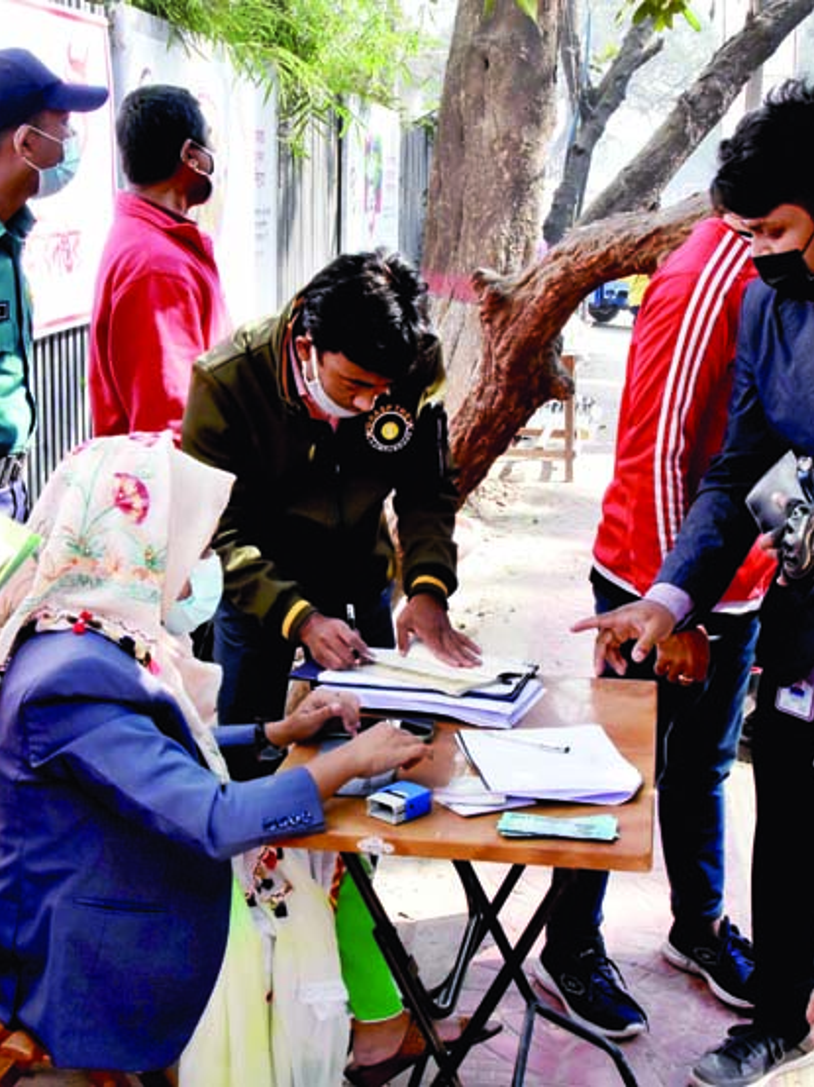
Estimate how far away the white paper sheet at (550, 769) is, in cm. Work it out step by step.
Edge pixels: (472, 765), (633, 765)
Actual size ≈ 27.5 cm
Size in the image = 633 - 472 = 161 px
Focal length ≈ 1440 px
Depth = focal length × actual size / size in the image = 1440 × 27.5 / 161 = 246.0 cm
